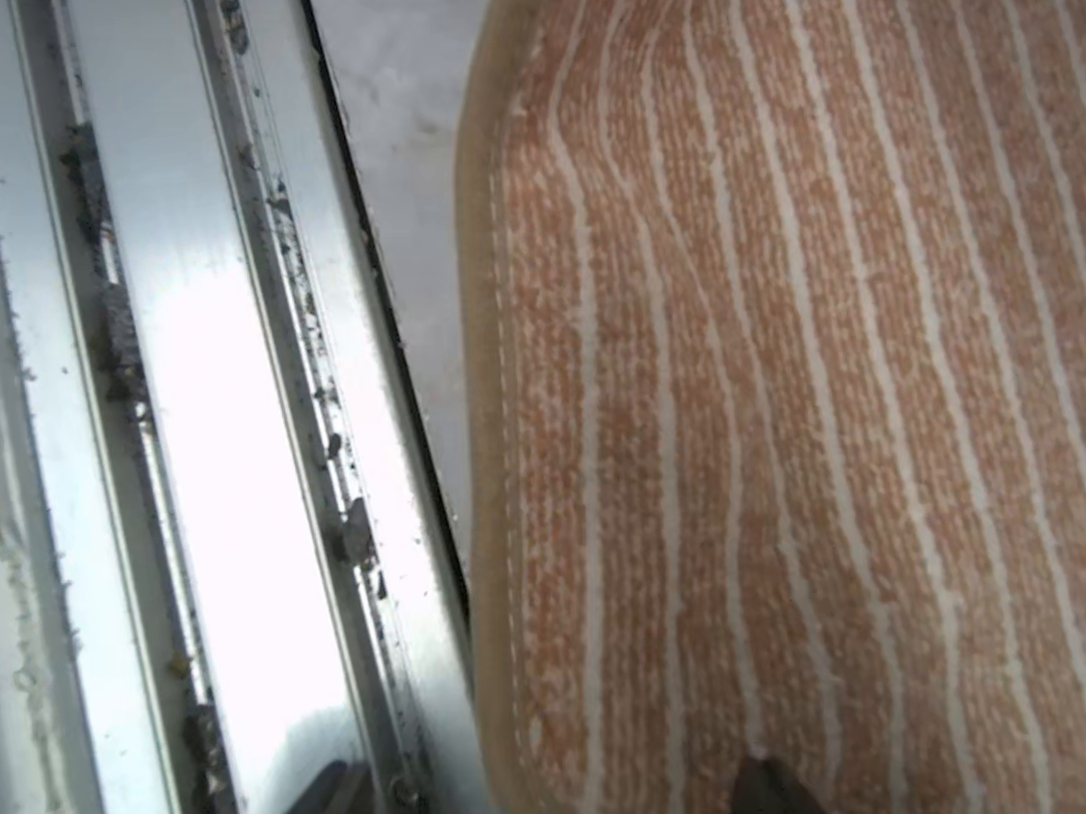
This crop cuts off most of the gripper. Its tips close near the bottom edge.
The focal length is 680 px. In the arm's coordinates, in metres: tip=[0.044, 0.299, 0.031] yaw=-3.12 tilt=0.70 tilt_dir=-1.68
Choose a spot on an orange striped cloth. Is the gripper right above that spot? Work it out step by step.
Orange striped cloth: pixel (1004, 427)
Going straight down, the gripper lands at: (552, 763)
Error right in the picture ≈ 0.082 m
Error up in the picture ≈ 0.053 m
Picture right, in the arm's axes = (cos(yaw), sin(yaw)) = (cos(-3.12), sin(-3.12)) = (-1.000, -0.022)
Picture up, in the arm's axes = (-sin(yaw), cos(yaw)) = (0.022, -1.000)
Move = error right · picture right + error up · picture up = 0.082 · (-1.000, -0.022) + 0.053 · (0.022, -1.000) = (-0.081, -0.055) m
Target = tip + move = (0.044, 0.299) + (-0.081, -0.055) = (-0.037, 0.244) m
Distance to move = √((-0.081)² + (-0.055)²) = 0.098 m
Lined up (within 0.02 m)? 0.098 ≥ 0.02, so no
